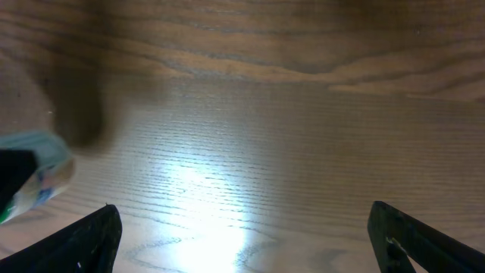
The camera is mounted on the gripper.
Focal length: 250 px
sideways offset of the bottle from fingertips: left: 6.4 in
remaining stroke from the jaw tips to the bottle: 3.8 in
